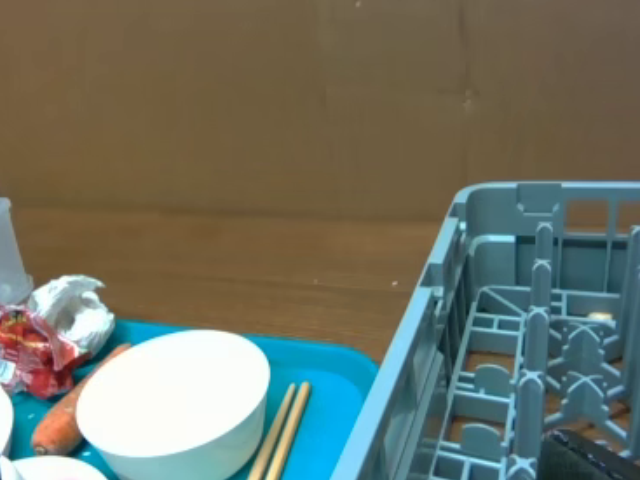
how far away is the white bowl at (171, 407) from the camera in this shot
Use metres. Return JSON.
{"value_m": 0.34}
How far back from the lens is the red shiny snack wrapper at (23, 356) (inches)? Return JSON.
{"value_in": 18}
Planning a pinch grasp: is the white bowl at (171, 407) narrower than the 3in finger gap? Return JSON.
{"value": false}
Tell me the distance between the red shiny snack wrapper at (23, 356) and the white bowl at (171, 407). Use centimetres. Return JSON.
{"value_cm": 18}
